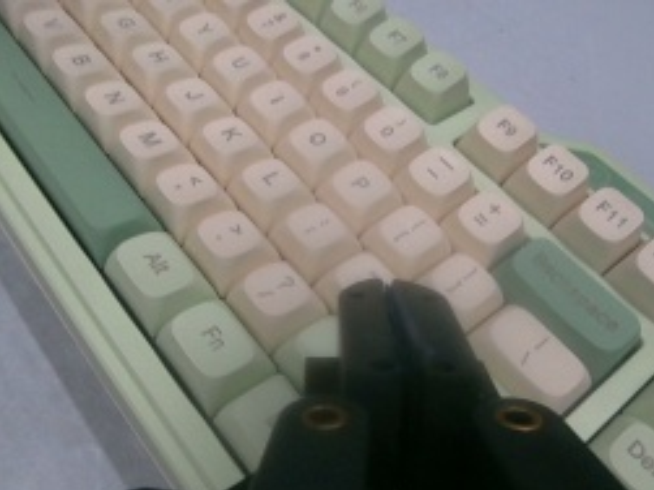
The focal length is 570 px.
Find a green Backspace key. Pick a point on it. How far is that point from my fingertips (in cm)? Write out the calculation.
Where the fingertips would meet: at (385, 345), depth ≈ 11.2 cm
Green Backspace key: at (569, 311), depth ≈ 13.4 cm
Forward = object depth - fingertip depth = 13.4 - 11.2 = 2.2 cm
Right of the fingertips ≈ 4.5 cm
Down from the fingertips ≈ -0.7 cm
Total distance = √(forward² + right² + down²) = √(2.2² + 4.5² + (-0.7)²) = 5.1 cm
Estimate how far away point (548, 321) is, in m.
0.135
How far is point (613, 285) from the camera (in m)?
0.146
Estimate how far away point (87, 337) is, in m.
0.127
